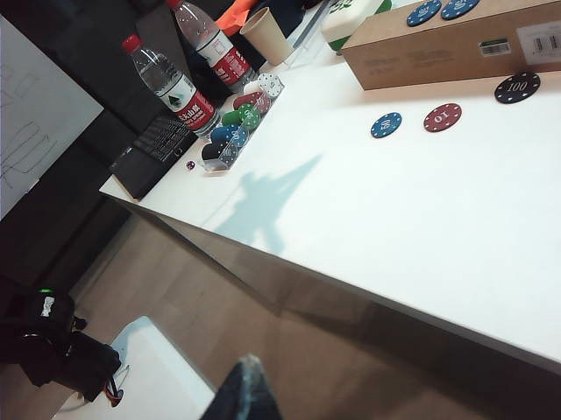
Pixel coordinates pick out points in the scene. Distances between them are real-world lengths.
Query: If I drew a straight line from the spot at 289,52 to the spot at 412,118, how long would it be?
Result: 0.47 m
Query: dist the spot at 138,233 to the spot at 211,334?
Result: 1.34 m
Query: Compute the depth of the spot at 211,334 in camera coordinates.
Result: 1.55 m
Query: Does the spot at 289,52 or the spot at 138,233 sit farther from the camera?
Result: the spot at 138,233
